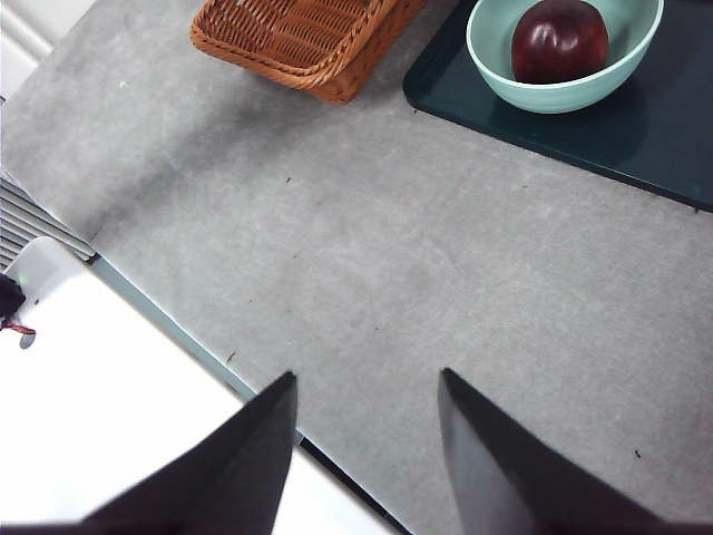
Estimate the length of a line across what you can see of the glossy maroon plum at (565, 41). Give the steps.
Physical size ≈ 5.9 cm
Edges: (513, 41), (607, 41)
Size in pixels = 607 - 513 = 94 px
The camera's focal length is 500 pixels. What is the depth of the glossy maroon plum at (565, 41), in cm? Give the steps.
Depth = focal length * physical size / size in pixels = 500 * 5.9 / 94 = 31.4 cm
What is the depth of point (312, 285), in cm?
38.3
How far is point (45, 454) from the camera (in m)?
0.409
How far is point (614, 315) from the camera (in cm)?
29.9
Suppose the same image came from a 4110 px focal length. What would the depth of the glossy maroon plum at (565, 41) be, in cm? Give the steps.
Depth = focal length * physical size / size in pixels = 4110 * 5.9 / 94 = 258.0 cm
